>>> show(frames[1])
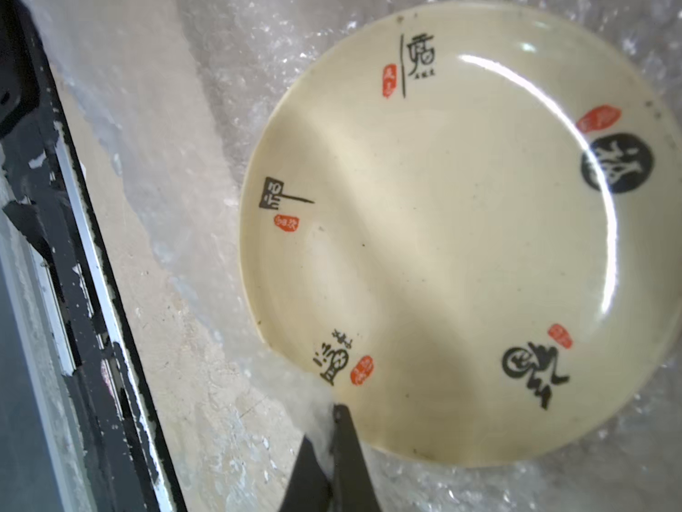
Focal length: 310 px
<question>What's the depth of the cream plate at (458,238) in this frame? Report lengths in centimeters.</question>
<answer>12.3</answer>
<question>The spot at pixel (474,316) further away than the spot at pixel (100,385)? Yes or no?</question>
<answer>No.</answer>
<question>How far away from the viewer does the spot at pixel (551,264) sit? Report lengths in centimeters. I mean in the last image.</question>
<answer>11.5</answer>
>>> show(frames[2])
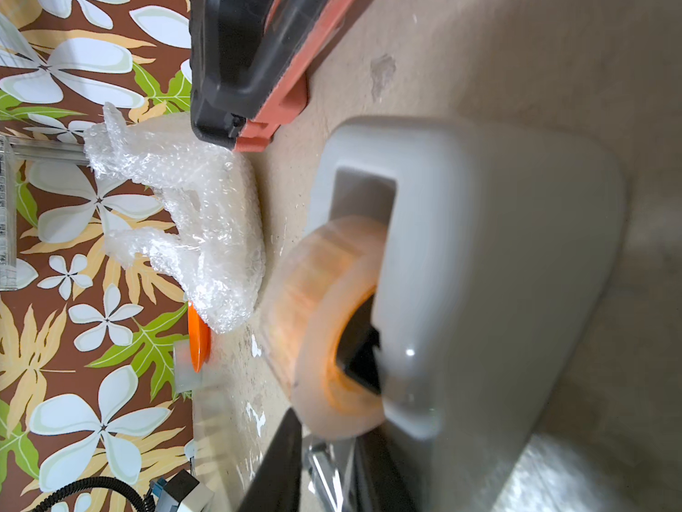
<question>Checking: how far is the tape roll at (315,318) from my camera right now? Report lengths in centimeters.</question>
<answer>6.3</answer>
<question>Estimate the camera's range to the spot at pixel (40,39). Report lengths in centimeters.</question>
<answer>37.4</answer>
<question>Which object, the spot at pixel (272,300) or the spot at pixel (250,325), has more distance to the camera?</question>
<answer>spot at pixel (250,325)</answer>
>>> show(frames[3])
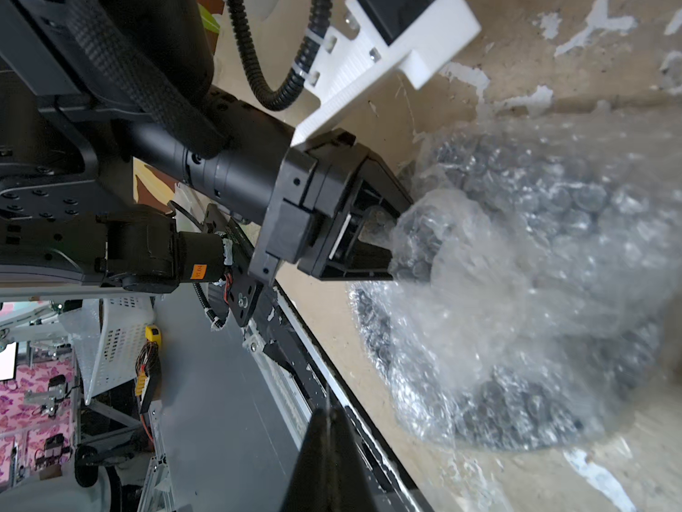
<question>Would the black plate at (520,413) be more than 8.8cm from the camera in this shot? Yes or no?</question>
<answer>Yes.</answer>
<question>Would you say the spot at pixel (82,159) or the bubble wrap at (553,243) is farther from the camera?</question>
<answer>spot at pixel (82,159)</answer>
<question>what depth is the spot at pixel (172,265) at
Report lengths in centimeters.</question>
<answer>35.3</answer>
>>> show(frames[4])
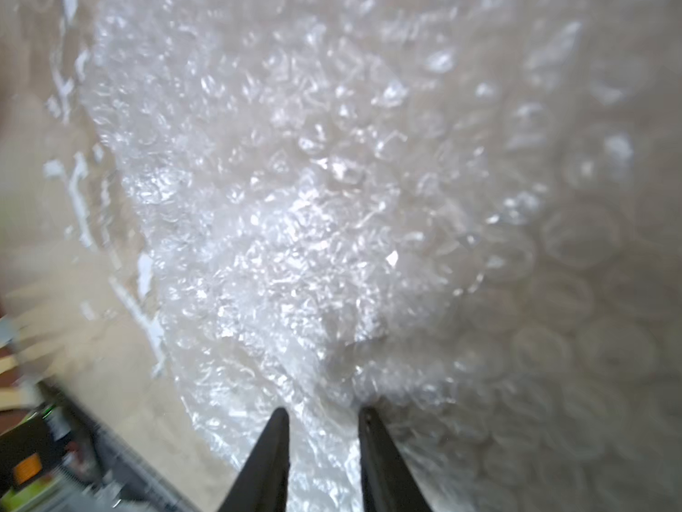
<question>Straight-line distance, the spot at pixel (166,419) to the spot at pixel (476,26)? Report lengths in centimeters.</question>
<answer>23.0</answer>
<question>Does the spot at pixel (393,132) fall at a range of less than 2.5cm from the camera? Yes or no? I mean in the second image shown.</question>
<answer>No.</answer>
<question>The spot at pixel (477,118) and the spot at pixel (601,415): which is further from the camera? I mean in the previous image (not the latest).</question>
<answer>spot at pixel (477,118)</answer>
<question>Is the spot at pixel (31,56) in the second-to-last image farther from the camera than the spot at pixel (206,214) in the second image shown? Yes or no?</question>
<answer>No.</answer>
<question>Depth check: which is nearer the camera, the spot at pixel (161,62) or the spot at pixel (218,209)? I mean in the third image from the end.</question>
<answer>spot at pixel (218,209)</answer>
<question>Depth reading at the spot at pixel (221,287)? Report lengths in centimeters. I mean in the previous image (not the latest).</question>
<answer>42.6</answer>
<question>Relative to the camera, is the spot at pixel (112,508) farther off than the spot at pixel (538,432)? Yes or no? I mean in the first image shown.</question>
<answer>Yes.</answer>
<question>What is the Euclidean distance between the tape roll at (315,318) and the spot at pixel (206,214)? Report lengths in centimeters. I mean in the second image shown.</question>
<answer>20.0</answer>
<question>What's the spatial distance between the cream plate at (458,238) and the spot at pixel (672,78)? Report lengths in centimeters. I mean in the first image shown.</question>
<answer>8.2</answer>
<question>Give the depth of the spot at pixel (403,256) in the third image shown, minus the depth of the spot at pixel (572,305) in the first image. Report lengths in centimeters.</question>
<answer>5.4</answer>
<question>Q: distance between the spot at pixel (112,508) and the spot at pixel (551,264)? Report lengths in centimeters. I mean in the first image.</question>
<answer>27.0</answer>
